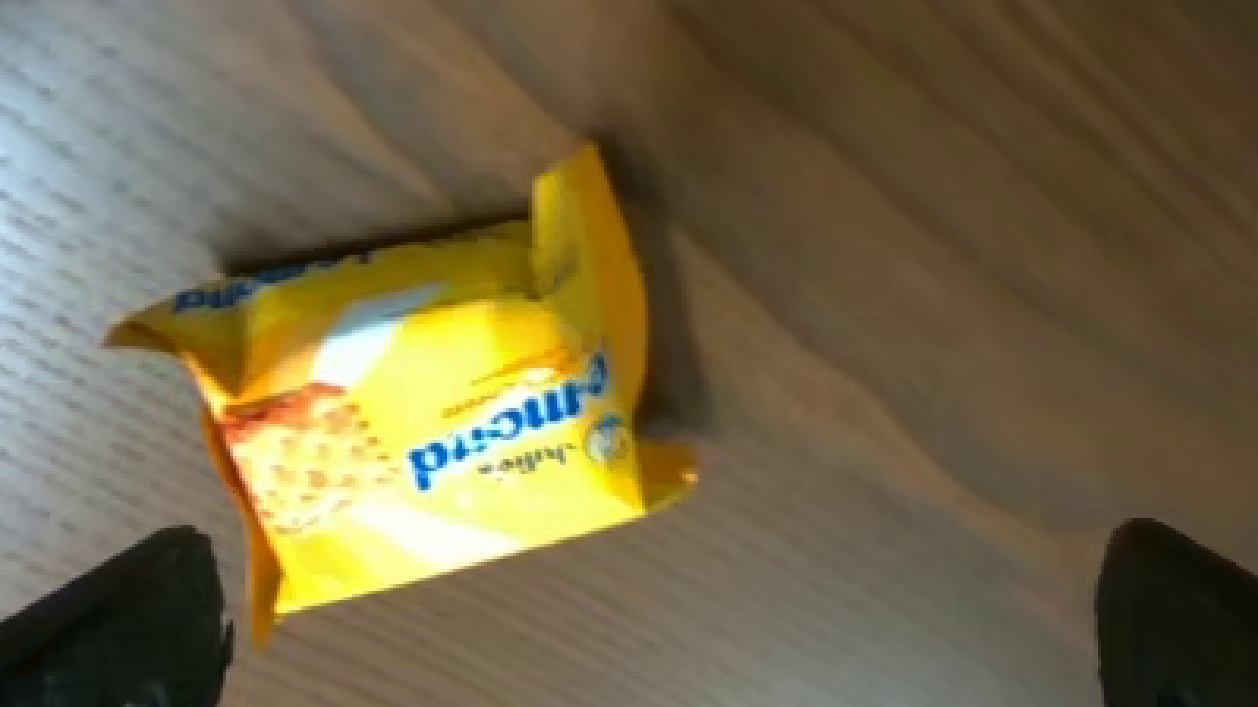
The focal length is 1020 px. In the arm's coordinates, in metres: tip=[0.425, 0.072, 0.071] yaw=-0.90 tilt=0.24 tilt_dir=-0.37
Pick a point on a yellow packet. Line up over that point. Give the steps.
Yellow packet: at (419, 372)
Where the gripper would land: (566, 360)
Error right in the image ≈ -0.020 m
Error up in the image ≈ -0.001 m
Image right, in the arm's axes = (cos(yaw), sin(yaw)) = (cos(-0.90), sin(-0.90)) = (0.622, -0.783)
Image up, in the arm's axes = (-sin(yaw), cos(yaw)) = (0.783, 0.622)
Move = error right × image right + error up × image up = -0.020 × (0.622, -0.783) + (-0.001) × (0.783, 0.622) = (-0.013, 0.015) m
Target = tip + move = (0.425, 0.072) + (-0.013, 0.015) = (0.412, 0.087) m
Length of the move = √((-0.013)² + 0.015²) = 0.01985 m
Lined up to begin with (within 0.02 m)? 0.01985 < 0.02, so yes
